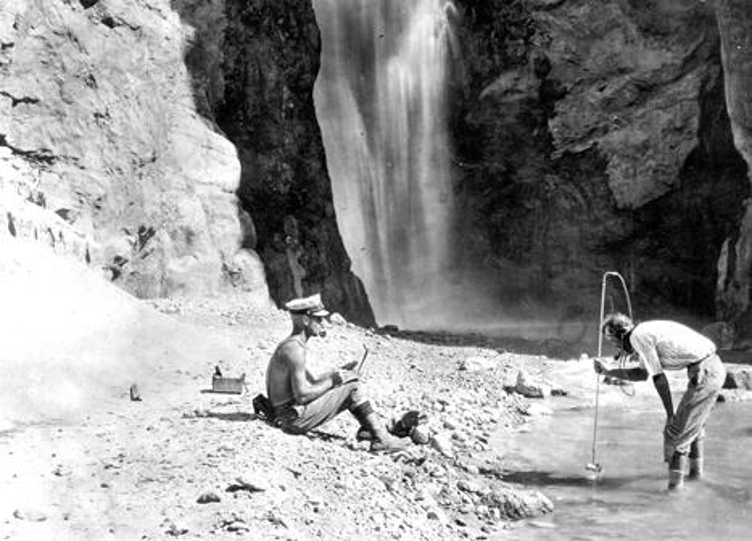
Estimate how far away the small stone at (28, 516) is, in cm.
572.7
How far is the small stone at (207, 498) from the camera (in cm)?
604.7
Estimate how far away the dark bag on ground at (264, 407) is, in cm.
801.6
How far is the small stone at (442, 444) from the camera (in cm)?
847.7
